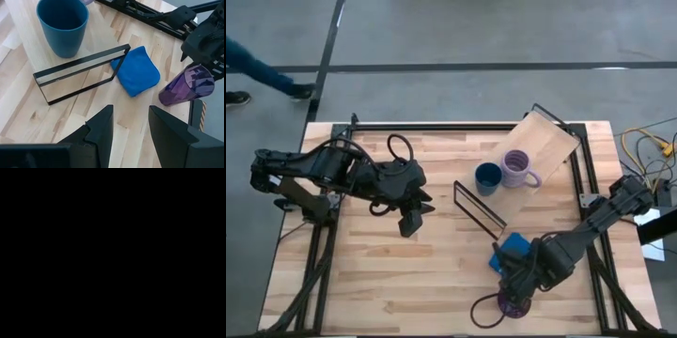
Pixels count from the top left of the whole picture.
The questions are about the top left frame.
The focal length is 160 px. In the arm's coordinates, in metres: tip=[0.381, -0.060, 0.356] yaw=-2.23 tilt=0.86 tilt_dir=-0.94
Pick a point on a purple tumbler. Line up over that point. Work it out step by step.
Purple tumbler: pixel (188, 86)
Spot straight below the gripper: (81, 149)
Offset right in the image ≈ 0.234 m
Offset up in the image ≈ 0.138 m
Image right, in the arm's axes = (cos(yaw), sin(yaw)) = (cos(-2.23), sin(-2.23)) = (-0.612, -0.790)
Image up, in the arm's axes = (-sin(yaw), cos(yaw)) = (0.790, -0.612)
Move = offset right · image right + offset up · image up = 0.234 · (-0.612, -0.790) + 0.138 · (0.790, -0.612) = (-0.034, -0.269) m
New position = tip + move = (0.381, -0.060) + (-0.034, -0.269) = (0.347, -0.329) m
Length of the move = √((-0.034)² + (-0.269)²) = 0.271 m
Lined up before the move (within 0.02 m)? 0.271 ≥ 0.02, so no
